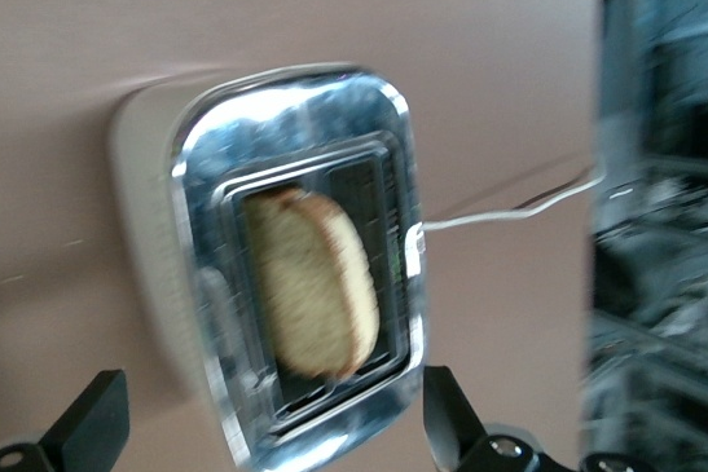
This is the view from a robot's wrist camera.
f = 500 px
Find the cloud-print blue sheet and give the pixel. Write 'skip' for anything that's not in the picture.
skip
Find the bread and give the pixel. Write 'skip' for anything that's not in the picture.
(313, 283)
